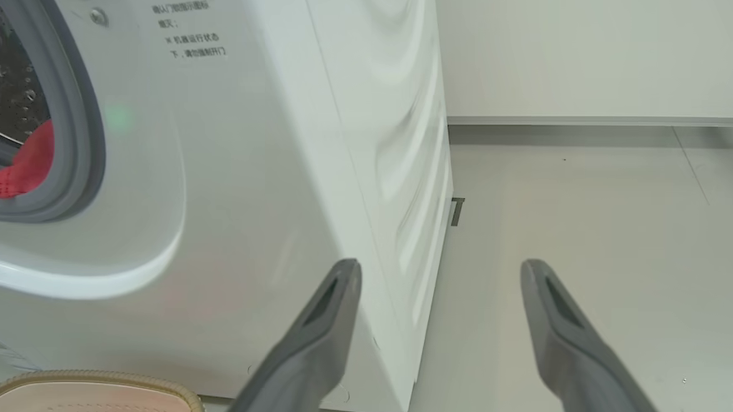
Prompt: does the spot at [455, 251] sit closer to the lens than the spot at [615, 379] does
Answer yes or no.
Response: No

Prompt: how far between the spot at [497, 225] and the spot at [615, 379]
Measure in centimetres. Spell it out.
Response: Sixty-seven centimetres

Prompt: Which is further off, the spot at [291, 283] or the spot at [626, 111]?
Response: The spot at [626, 111]

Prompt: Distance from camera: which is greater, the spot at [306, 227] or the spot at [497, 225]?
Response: The spot at [497, 225]

